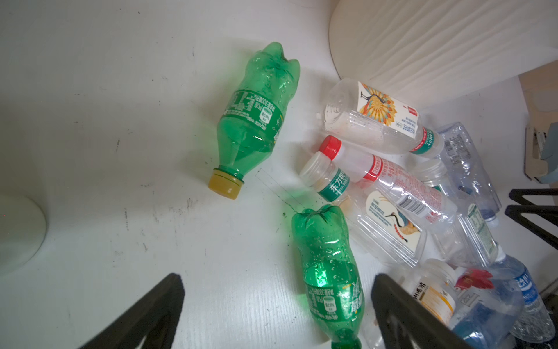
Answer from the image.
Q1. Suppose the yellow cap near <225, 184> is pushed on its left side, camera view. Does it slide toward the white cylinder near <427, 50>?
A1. yes

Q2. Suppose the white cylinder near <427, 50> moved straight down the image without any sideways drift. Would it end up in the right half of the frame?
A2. yes

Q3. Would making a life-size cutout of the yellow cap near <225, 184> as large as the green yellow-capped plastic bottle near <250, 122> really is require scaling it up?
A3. yes

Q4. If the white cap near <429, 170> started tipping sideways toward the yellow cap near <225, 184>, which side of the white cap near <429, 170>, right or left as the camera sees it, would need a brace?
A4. left

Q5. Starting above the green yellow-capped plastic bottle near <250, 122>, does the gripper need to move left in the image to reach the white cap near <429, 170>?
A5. no

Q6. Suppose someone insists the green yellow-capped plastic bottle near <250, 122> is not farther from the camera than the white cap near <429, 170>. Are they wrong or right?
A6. right

